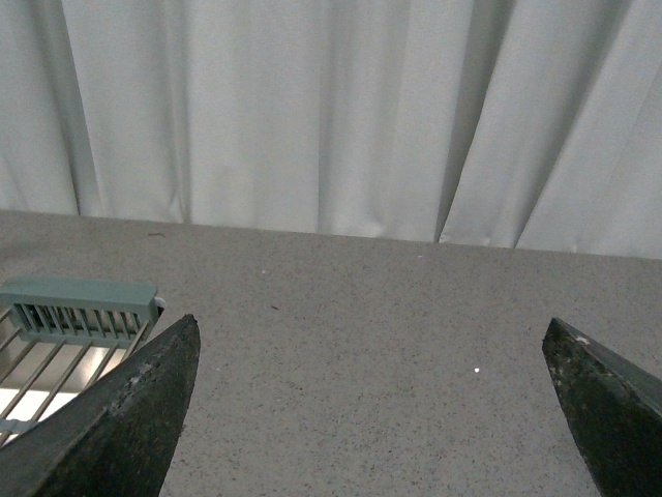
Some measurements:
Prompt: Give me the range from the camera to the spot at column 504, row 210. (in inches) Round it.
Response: 25

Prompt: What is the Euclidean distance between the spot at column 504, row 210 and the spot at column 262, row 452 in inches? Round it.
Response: 19

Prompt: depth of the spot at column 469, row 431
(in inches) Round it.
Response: 15

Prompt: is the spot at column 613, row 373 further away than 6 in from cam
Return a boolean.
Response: false

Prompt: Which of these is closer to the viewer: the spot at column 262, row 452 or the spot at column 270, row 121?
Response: spot at column 262, row 452

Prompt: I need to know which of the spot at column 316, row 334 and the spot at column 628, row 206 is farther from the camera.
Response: spot at column 628, row 206

